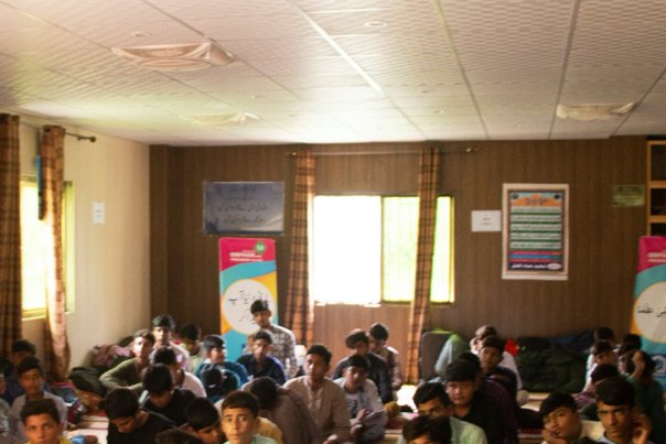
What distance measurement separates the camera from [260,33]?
17.2 feet

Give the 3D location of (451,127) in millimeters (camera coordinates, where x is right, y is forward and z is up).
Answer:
(1168, 9985, 945)

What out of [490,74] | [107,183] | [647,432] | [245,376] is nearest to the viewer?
[647,432]

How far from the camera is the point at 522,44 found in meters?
5.71

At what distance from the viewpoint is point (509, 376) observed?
306 inches

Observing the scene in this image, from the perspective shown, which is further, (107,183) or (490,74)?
(107,183)

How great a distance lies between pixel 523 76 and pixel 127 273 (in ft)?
18.8

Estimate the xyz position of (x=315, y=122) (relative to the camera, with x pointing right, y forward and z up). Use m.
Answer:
(-0.17, 9.41, 0.95)

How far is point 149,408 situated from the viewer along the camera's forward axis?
6.06 metres

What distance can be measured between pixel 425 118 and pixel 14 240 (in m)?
3.89

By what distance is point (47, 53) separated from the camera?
18.5 feet

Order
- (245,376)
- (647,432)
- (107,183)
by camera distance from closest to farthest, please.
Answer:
(647,432), (245,376), (107,183)

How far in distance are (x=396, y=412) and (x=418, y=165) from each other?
4.08 metres

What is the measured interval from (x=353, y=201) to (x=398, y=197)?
20.9 inches

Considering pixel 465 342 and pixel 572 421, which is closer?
pixel 572 421

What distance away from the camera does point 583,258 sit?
1110 cm

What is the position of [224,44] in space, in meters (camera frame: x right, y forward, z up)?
(-0.62, 5.50, 1.01)

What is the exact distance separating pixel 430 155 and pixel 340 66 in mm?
5058

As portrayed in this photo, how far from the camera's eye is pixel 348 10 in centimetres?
475

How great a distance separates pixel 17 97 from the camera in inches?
292

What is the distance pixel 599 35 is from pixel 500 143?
5.79m

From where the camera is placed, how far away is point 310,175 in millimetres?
11482
